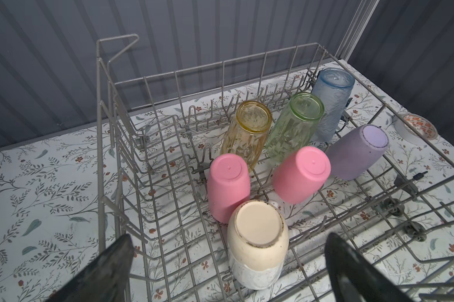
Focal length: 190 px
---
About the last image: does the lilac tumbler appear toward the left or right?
right
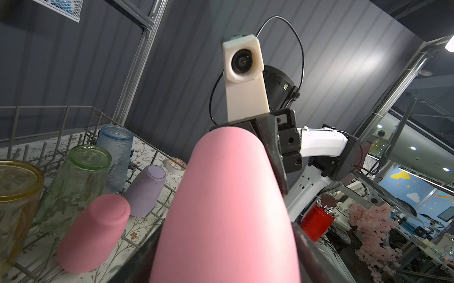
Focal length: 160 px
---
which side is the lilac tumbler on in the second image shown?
left
